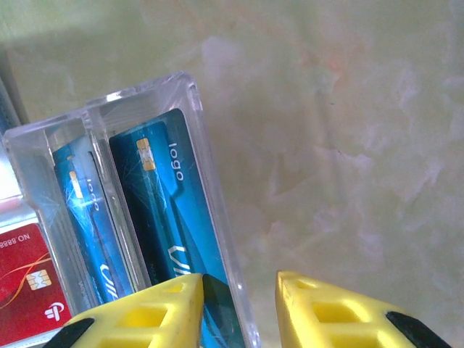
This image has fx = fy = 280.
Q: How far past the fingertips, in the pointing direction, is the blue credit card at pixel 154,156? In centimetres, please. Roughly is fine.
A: 2 cm.
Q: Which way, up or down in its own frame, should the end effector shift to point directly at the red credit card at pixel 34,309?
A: Down.
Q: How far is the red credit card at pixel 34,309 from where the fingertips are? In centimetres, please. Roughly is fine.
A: 12 cm.
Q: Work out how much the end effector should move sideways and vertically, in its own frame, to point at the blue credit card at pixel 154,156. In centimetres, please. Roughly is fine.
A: Left 3 cm, up 4 cm.
